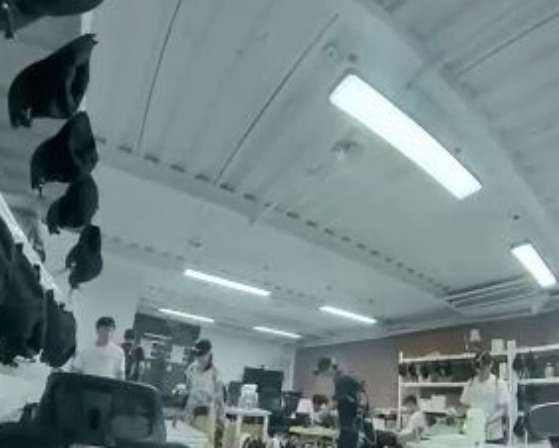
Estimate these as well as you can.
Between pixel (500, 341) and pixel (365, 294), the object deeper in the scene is pixel (365, 294).
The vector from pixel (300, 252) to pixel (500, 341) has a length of 3.18 m.
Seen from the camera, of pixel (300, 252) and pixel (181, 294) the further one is pixel (181, 294).
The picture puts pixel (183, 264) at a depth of 4.48 m.
